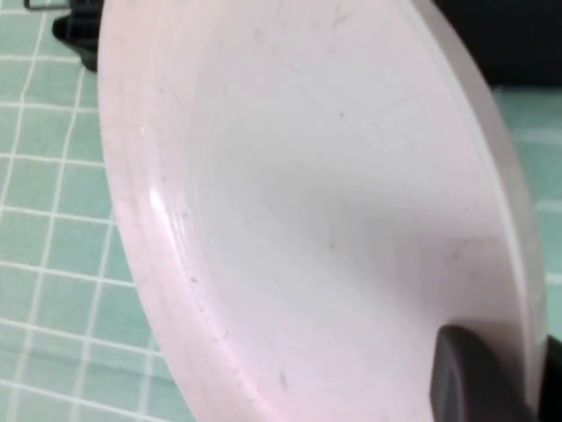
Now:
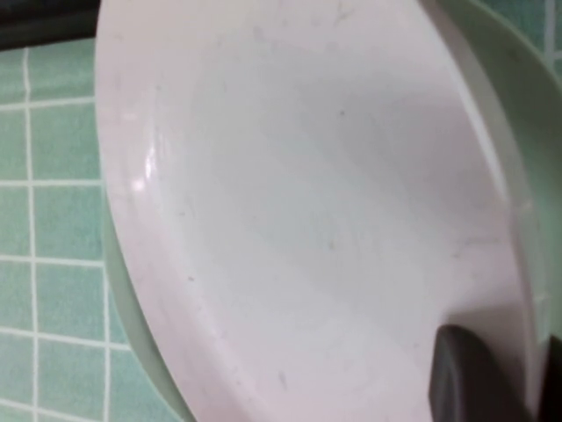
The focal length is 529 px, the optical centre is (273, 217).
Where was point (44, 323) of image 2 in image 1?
[108, 271]
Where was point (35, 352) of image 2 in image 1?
[94, 294]
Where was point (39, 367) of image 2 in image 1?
[94, 307]
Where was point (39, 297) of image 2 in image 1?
[109, 251]
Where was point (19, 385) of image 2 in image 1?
[72, 321]
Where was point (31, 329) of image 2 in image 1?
[95, 276]
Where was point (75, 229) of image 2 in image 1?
hidden
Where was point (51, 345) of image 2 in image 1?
[110, 290]
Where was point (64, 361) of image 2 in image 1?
[119, 303]
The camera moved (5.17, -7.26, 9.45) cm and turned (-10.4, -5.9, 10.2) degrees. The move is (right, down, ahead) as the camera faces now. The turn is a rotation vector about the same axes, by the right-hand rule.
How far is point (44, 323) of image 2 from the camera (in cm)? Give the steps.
In image 1: (108, 271)
Lens distortion: small
Corrected for the turn = (108, 271) rotated by (10.4, 5.9, -10.2) degrees = (170, 198)
Parallax in x = 170 - 44 = 126 px
Pixels from centre = 170 - 273 = -103 px
Depth = (focal length × move right - pixels from centre × move ahead) / parallax = (529 × 5.17 - (-103) × 9.45) / 126 = (2734.93 - (-973.35)) / 126 = 3708.28 / 126 = 29.4 cm
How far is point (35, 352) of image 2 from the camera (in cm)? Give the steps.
In image 1: (94, 294)
Lens distortion: small
Corrected for the turn = (94, 294) rotated by (10.4, 5.9, -10.2) degrees = (162, 221)
Parallax in y = 221 - 352 = -131 px
Pixels from centre = 221 - 217 = 4 px
Depth = (focal length × move down - pixels from centre × move ahead) / parallax = (529 × (-7.26) - 4 × 9.45) / (-131) = (-3840.54 - 37.8) / (-131) = -3878.34 / (-131) = 29.6 cm
